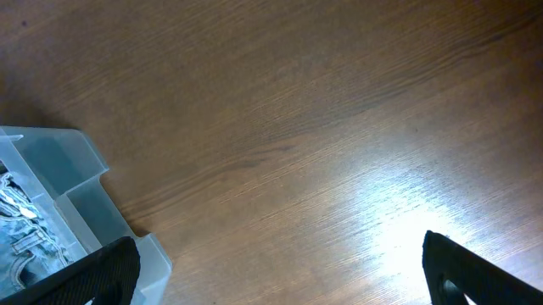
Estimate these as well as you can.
> Give me the range from the camera to the spot at pixel x=76, y=248. [cm] Just the number.
24.4
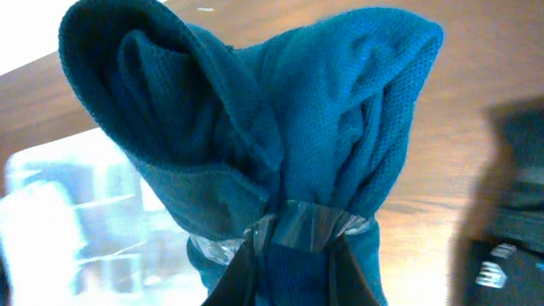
> Give me the range from the camera to the spot at pixel x=235, y=294. [cm] Just the number.
6.1
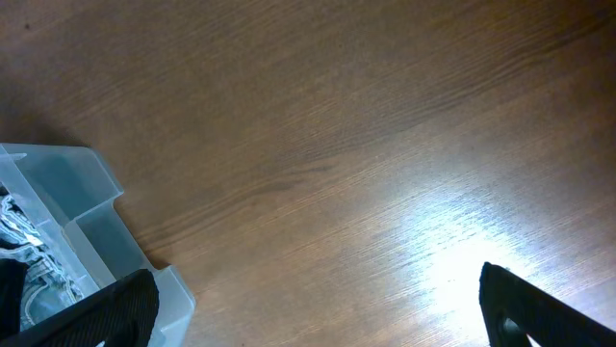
> Give me the range from the camera to the spot at pixel x=452, y=299. [cm] Just the number.
39.6
